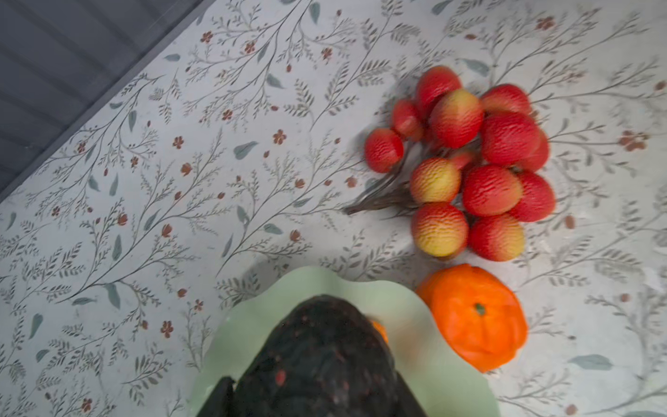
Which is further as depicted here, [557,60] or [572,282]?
[557,60]

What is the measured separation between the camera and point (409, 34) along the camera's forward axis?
35.2 centimetres

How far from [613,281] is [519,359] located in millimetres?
89

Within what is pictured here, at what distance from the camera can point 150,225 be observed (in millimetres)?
374

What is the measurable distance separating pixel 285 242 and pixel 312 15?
26.2 centimetres

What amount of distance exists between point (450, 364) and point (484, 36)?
29.0 cm

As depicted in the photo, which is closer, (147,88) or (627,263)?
(627,263)

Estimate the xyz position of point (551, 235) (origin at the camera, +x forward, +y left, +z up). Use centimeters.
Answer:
(27.6, -17.7, -2.1)

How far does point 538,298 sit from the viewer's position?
268 mm

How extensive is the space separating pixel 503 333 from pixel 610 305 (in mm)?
104

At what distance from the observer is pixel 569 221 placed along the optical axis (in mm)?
276

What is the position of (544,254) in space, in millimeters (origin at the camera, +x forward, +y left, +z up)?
(274, -169, -35)

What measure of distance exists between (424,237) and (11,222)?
1.916 ft

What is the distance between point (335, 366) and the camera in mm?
73

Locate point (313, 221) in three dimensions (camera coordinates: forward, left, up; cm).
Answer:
(32.7, 2.2, -1.3)

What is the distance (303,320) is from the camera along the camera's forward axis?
0.269 ft

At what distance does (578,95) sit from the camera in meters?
0.298

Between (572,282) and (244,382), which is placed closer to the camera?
(244,382)

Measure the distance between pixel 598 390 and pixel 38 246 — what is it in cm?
63.2

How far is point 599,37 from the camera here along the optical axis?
306mm

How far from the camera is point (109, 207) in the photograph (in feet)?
1.299

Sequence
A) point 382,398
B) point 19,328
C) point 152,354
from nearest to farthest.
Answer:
point 382,398 → point 152,354 → point 19,328

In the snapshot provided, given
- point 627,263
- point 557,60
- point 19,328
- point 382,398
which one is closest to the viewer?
point 382,398
